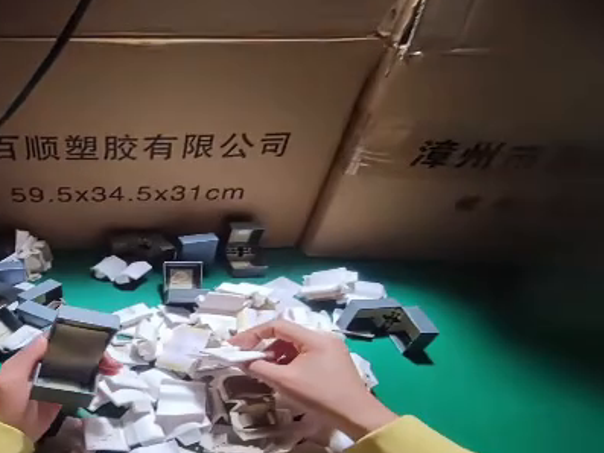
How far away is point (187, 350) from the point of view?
405 millimetres

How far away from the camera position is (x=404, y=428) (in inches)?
13.17

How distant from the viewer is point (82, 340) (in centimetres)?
31.4

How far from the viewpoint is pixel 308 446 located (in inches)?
14.58

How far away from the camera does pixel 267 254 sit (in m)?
0.693

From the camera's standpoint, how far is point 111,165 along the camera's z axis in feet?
1.836

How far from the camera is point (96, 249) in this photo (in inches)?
24.86

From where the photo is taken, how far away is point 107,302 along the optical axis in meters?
0.549

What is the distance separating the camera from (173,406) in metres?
0.376

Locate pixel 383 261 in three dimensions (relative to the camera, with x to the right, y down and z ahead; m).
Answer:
(0.106, 0.067, 0.761)
